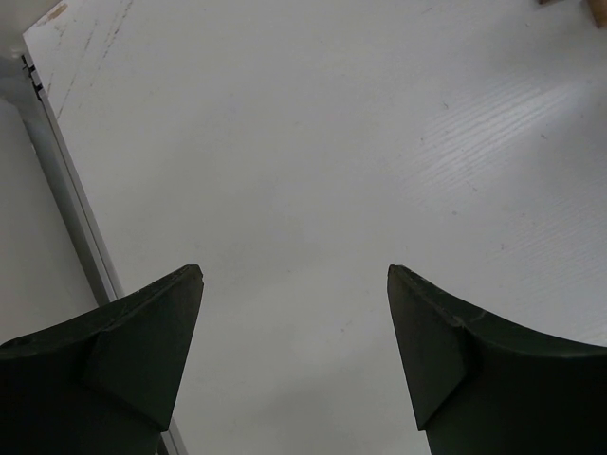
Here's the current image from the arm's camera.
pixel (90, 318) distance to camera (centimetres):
9.2
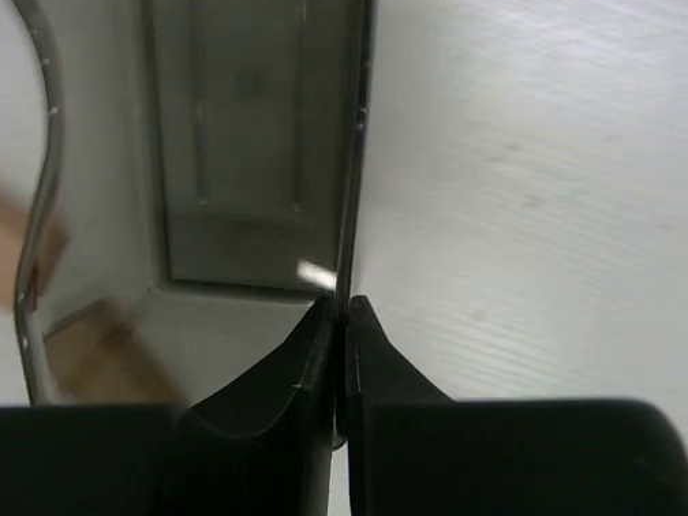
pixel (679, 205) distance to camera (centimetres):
16.9
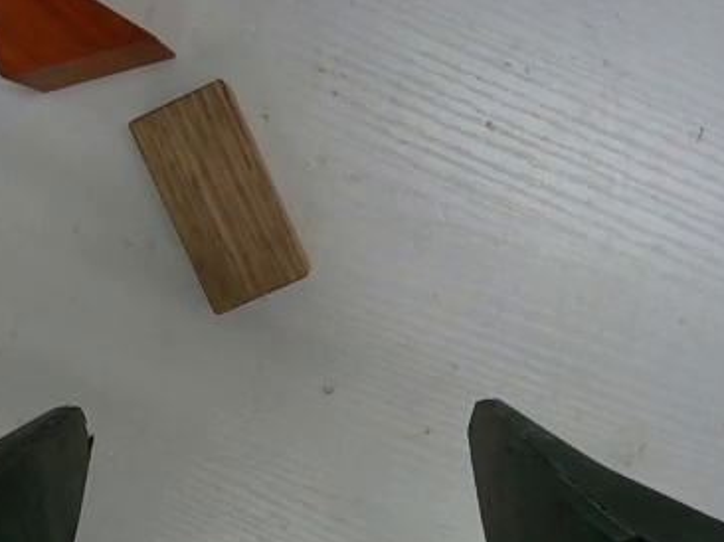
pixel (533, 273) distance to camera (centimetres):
23.3
